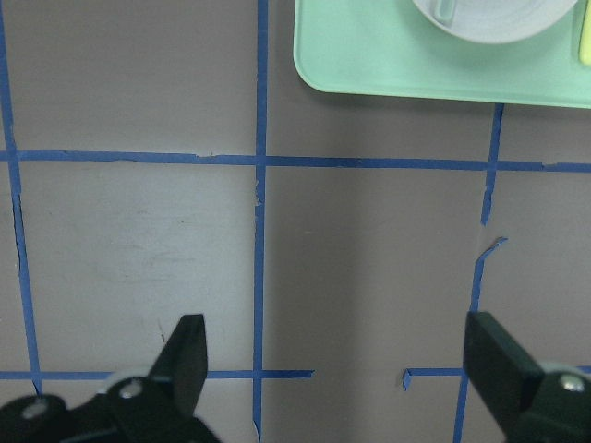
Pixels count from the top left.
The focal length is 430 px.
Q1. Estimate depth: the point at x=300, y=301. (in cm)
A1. The range from the camera to the point at x=300, y=301 is 46 centimetres.

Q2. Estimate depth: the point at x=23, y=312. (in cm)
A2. The range from the camera to the point at x=23, y=312 is 44 centimetres.

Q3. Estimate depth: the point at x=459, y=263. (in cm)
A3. The range from the camera to the point at x=459, y=263 is 46 centimetres.

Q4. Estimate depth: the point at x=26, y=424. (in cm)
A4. The range from the camera to the point at x=26, y=424 is 9 centimetres.

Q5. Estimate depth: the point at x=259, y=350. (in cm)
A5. The range from the camera to the point at x=259, y=350 is 47 centimetres.

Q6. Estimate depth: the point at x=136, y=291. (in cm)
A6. The range from the camera to the point at x=136, y=291 is 44 centimetres.

